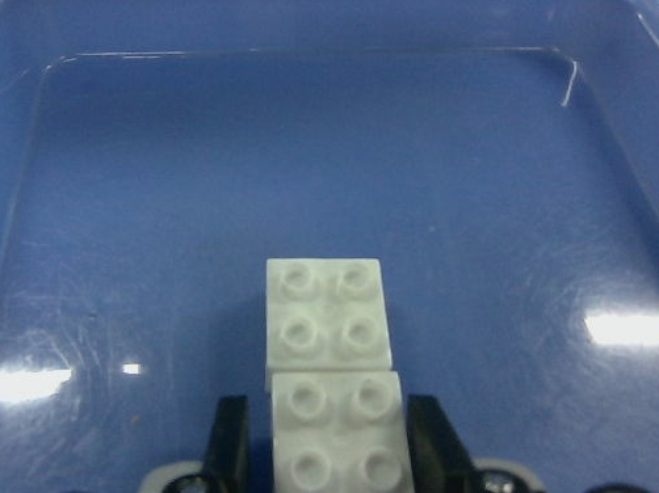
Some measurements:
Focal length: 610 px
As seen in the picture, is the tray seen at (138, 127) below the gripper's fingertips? No.
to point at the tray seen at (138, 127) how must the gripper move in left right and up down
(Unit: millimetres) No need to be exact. Left 65 mm, up 81 mm.
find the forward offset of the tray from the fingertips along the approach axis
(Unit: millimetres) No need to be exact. 73 mm.
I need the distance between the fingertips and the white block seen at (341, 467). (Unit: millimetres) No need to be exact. 22 mm.
